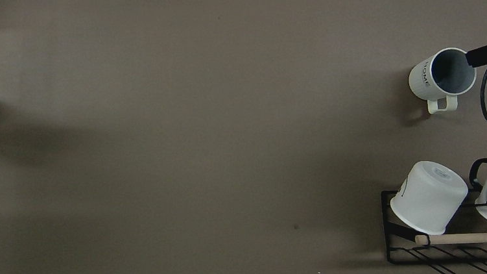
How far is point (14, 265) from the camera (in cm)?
81.5
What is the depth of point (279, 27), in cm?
87.6
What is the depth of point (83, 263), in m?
0.830
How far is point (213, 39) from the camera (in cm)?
87.7
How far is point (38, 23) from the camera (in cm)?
87.6
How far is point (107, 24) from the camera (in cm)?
87.8
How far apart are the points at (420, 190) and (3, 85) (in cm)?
76.7
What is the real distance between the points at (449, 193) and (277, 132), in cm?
30.6
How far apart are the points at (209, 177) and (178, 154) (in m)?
0.073
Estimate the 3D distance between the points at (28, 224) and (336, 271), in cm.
58.0
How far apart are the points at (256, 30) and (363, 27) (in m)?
0.211
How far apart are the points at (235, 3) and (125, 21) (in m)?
0.220
